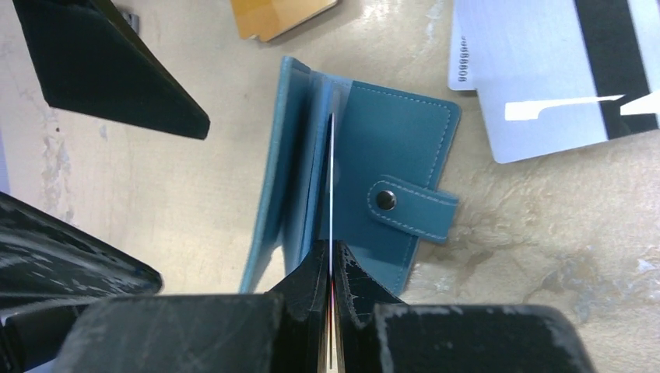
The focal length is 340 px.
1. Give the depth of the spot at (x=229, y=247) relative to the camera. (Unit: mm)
About 253 mm.
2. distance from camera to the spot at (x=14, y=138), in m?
Maybe 0.487 m.
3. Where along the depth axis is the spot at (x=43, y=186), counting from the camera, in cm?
The camera is 45.0 cm from the spot at (x=43, y=186).
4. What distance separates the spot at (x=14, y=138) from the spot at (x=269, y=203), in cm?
About 57.6 cm apart.
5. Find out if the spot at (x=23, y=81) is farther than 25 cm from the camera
yes
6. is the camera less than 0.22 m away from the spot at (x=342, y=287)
yes
